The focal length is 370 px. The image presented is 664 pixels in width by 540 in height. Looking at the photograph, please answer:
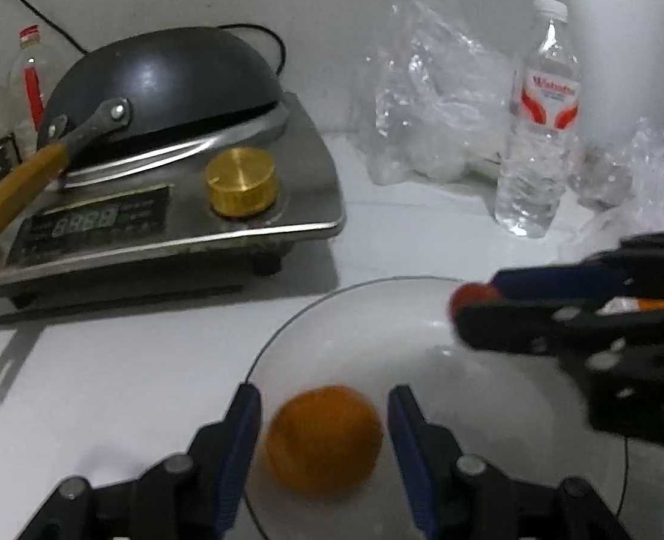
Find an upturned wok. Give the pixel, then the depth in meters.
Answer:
(162, 78), 0.270 meters

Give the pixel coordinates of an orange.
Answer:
(323,441)

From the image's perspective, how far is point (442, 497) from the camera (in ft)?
0.216

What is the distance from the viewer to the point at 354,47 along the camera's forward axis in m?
0.518

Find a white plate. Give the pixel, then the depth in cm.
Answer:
[445, 348], 19.5 cm

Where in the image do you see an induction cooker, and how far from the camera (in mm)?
(205, 216), 199 mm

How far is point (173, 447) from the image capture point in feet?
0.498

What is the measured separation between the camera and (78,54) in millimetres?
433

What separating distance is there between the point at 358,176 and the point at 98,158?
0.285 m

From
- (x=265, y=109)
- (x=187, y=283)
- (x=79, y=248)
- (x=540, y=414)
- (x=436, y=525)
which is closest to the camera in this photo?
(x=436, y=525)

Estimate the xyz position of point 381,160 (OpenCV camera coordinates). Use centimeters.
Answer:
(5.5, -12.2, 39.4)

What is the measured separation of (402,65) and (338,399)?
35.2 cm

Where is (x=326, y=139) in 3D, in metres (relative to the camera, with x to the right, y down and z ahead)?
(-0.008, -0.209, 0.562)

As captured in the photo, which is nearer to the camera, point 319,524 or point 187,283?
point 319,524

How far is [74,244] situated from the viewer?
186mm

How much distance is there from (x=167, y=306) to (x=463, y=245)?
0.786 ft

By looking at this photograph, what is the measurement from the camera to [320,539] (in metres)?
0.107

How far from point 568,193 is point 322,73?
0.413 meters

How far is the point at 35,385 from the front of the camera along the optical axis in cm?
17.4

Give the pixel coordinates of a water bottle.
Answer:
(538, 120)

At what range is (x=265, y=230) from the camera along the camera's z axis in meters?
0.193

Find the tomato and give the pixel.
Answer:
(472,294)

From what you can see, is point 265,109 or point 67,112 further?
point 265,109
